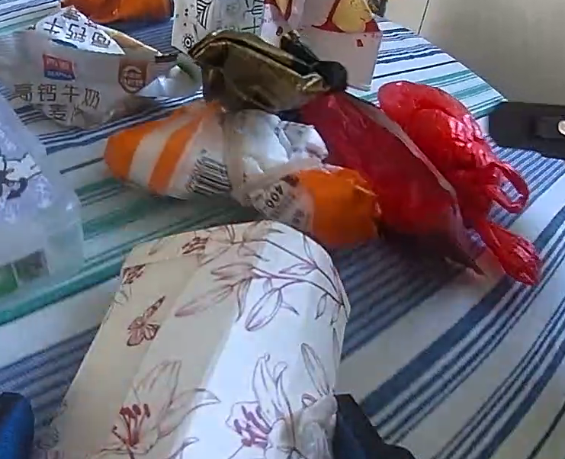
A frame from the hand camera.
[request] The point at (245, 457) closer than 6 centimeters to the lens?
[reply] No
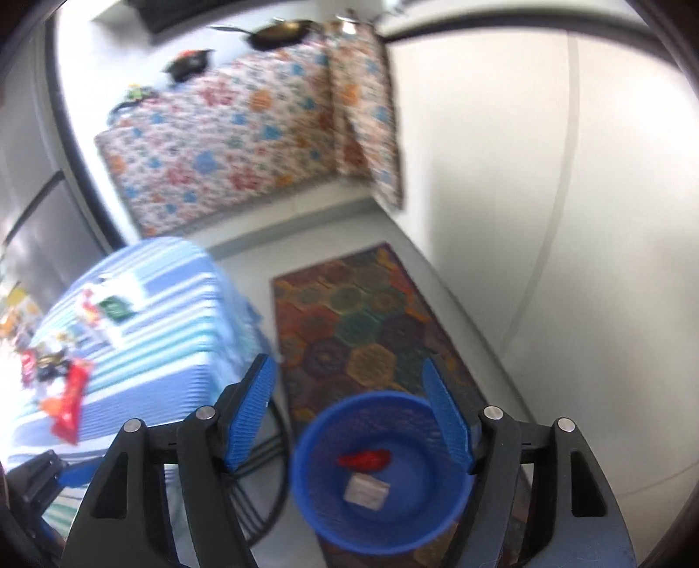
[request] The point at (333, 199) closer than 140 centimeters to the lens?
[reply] Yes
